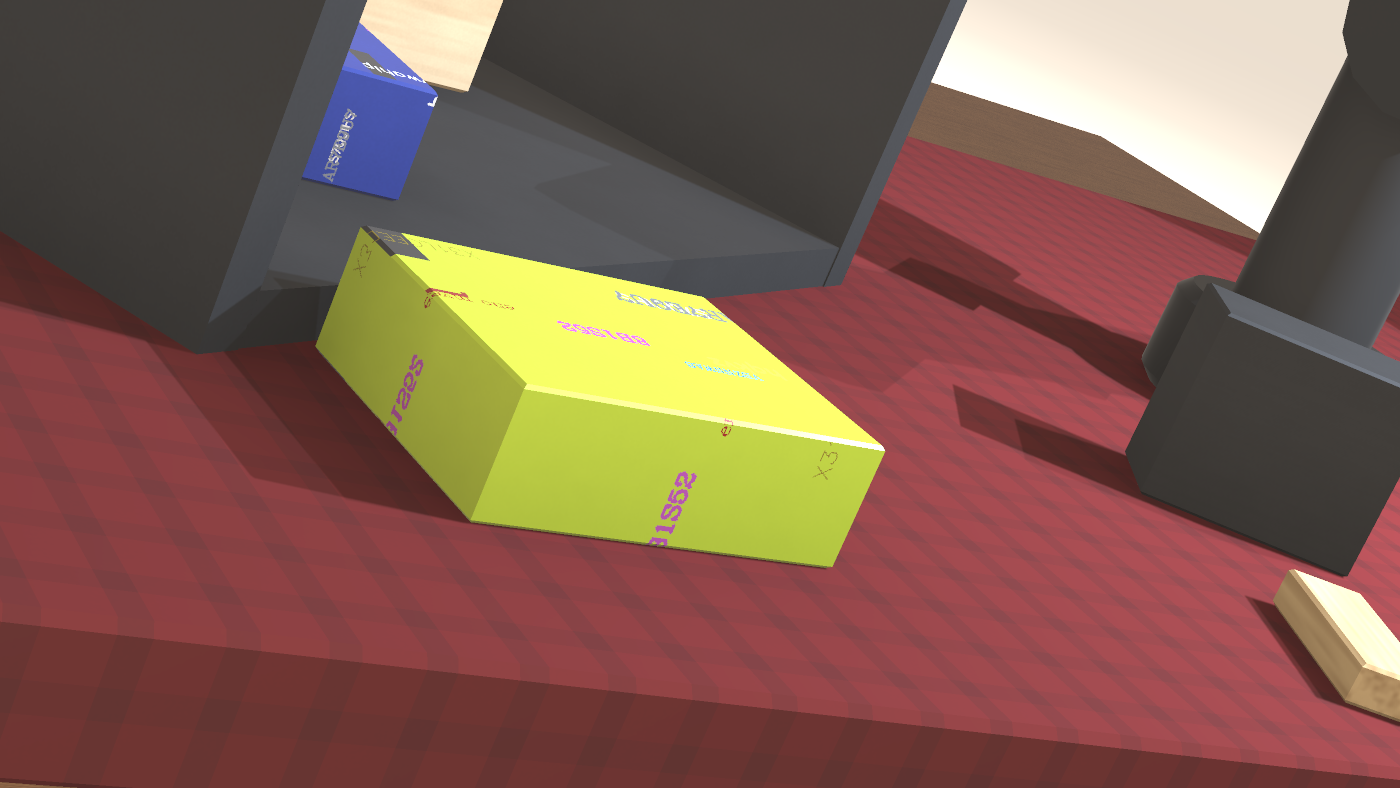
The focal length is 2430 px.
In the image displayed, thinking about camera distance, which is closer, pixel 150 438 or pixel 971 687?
pixel 150 438

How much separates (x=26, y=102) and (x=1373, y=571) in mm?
394

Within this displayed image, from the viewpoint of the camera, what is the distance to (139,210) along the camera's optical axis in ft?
1.562

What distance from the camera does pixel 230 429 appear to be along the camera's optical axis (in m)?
0.444

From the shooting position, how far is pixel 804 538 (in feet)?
1.624

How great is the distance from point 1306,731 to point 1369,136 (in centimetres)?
28.3

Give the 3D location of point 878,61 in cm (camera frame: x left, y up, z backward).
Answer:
(-5.3, 9.9, -72.2)

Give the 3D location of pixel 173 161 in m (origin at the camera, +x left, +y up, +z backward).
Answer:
(0.102, 0.045, -0.471)

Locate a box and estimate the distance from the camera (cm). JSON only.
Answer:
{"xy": [593, 404], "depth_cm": 45.0}

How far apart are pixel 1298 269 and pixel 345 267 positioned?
0.378 m

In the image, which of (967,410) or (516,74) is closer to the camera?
(967,410)

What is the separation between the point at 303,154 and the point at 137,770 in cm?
14.3

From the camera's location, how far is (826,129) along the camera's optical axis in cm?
73.1

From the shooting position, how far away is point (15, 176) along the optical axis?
490mm

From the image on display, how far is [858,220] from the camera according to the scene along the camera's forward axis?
733 mm

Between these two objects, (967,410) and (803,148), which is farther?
(803,148)

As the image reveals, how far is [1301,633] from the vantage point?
1.937 feet

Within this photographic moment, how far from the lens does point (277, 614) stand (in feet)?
1.252
